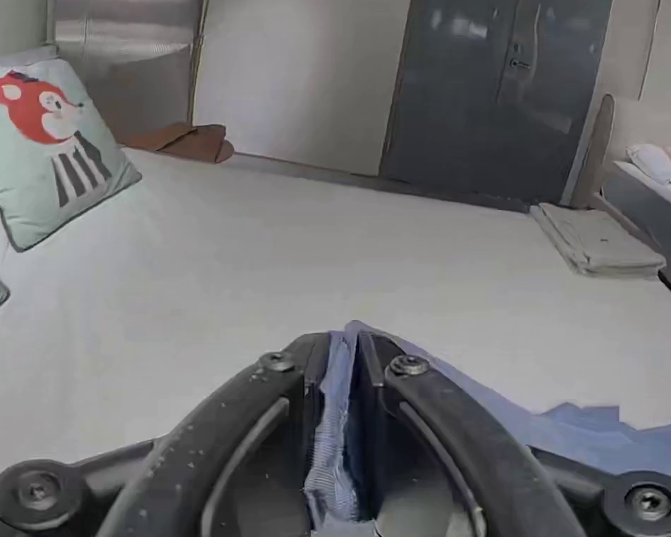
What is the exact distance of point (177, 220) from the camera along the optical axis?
2.715 feet

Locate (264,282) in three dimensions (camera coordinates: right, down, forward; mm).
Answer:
(-125, 27, 709)

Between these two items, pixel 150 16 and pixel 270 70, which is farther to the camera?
pixel 270 70

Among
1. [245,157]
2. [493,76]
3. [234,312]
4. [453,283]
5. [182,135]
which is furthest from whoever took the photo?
[245,157]

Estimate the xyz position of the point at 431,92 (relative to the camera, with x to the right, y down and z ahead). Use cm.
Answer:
(63.4, -114.0, 239.9)

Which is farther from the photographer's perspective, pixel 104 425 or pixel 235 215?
pixel 235 215

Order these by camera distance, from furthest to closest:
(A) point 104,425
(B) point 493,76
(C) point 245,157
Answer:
(C) point 245,157
(B) point 493,76
(A) point 104,425

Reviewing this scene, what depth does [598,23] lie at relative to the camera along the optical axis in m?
2.01

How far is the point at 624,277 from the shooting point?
2.839 ft

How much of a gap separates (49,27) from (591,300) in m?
1.75

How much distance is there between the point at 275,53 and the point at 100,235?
2.07 m

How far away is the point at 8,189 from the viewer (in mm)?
600

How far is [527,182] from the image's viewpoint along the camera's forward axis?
269.3 cm

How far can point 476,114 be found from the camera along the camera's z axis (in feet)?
8.06

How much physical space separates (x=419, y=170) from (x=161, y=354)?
2.46m

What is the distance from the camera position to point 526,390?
0.56m

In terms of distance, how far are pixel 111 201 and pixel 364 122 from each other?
2028mm

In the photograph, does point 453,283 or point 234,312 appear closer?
point 234,312

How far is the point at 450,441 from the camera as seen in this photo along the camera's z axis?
0.07 meters

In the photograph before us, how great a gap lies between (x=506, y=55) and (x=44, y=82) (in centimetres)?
257.6

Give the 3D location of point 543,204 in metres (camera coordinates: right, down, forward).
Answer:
(0.643, -0.174, 1.125)

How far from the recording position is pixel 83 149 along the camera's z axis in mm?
762

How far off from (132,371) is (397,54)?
7.975 feet
